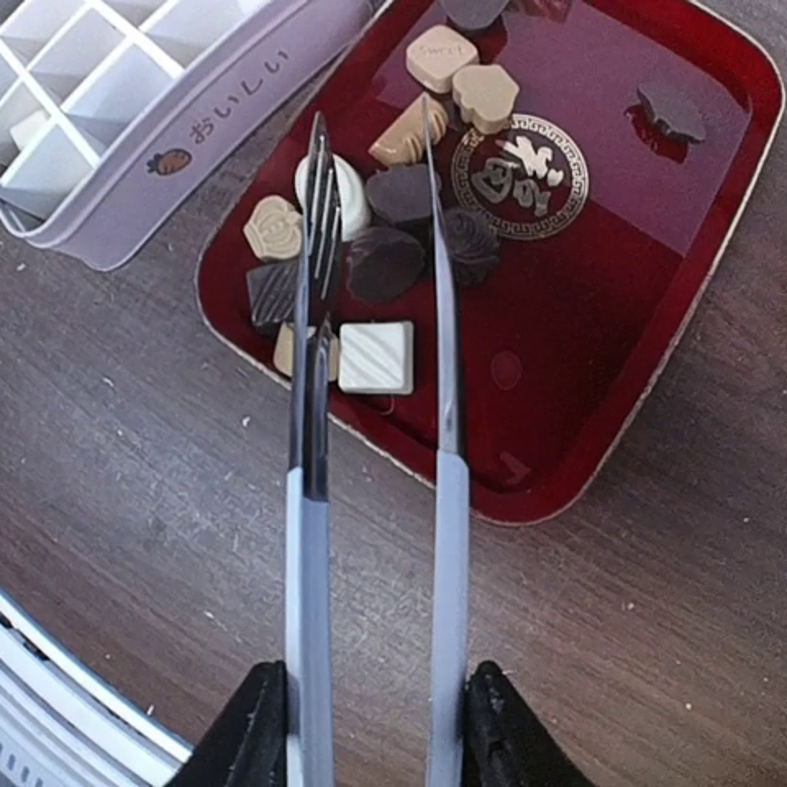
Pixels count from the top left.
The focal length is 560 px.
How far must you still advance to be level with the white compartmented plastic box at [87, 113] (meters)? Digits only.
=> 0.155
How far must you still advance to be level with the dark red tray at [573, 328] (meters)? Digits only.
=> 0.130
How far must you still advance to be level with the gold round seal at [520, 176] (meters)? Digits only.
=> 0.157
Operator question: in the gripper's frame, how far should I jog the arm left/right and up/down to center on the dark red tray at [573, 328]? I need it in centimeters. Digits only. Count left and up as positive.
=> (-7.6, 2.8)
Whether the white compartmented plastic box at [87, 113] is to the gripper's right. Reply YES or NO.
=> NO
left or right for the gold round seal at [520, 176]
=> right
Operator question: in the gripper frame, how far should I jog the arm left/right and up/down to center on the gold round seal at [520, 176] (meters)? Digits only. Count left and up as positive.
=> (-0.058, 0.082)
